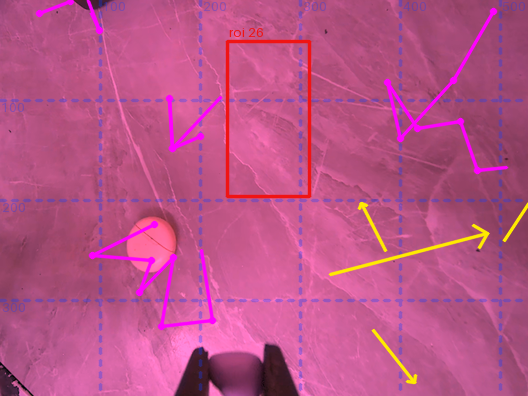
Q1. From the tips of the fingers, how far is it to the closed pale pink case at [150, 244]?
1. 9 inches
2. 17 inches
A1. 1. 9 inches

